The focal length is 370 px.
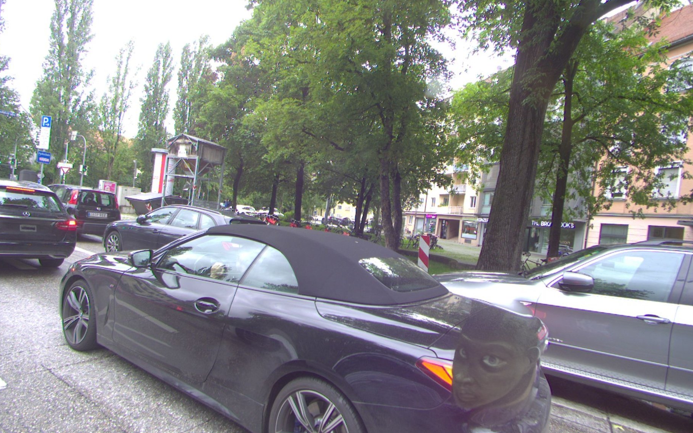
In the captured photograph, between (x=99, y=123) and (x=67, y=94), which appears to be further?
(x=99, y=123)

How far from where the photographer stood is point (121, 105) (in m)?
57.7

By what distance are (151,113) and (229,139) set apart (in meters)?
47.4

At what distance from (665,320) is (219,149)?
19161mm

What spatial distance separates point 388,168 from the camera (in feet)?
45.8

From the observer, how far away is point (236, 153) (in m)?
26.1

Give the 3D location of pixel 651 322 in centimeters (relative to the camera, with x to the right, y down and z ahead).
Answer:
(280, 93, 343)

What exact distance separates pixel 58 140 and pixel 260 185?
37636mm

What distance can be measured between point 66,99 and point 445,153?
53374 millimetres

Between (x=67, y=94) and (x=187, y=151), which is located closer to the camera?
(x=187, y=151)

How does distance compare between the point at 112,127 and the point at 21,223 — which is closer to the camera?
the point at 21,223

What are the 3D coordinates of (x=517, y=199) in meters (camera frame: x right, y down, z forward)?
(4.33, -0.41, 9.51)

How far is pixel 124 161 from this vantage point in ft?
216

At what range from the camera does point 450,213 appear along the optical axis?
49.5 metres

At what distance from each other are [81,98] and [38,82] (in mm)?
4912

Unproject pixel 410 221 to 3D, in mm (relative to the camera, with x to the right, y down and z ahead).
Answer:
(10351, 897, 60525)

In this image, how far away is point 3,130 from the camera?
45.6 m

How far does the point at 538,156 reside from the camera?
972 cm

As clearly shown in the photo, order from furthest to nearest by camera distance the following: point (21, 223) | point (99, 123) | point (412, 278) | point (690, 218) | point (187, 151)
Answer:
point (99, 123) > point (690, 218) > point (187, 151) > point (21, 223) > point (412, 278)

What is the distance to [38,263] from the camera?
23.1 ft

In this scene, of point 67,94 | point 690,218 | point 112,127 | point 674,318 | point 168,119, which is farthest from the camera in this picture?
point 168,119

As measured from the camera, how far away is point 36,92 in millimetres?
48537

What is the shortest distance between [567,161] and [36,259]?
58.0 feet
